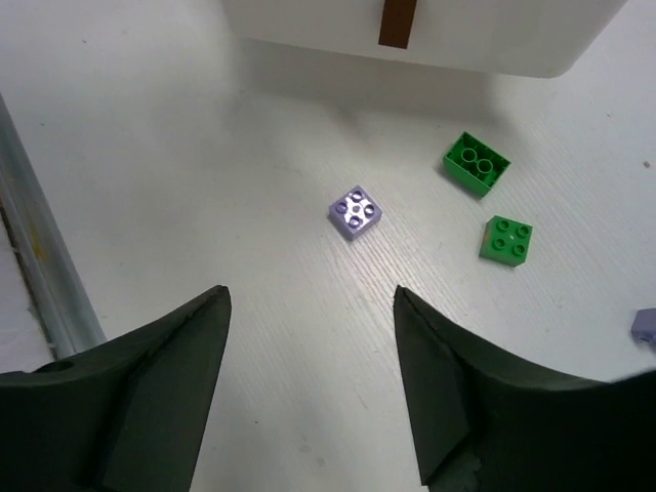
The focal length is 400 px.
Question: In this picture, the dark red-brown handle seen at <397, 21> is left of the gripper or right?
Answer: right

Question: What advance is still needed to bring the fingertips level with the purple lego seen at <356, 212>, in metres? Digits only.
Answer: 0.151

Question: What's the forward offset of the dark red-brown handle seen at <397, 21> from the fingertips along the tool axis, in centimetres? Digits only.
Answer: 19.2

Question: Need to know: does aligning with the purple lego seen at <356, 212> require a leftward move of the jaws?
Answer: No

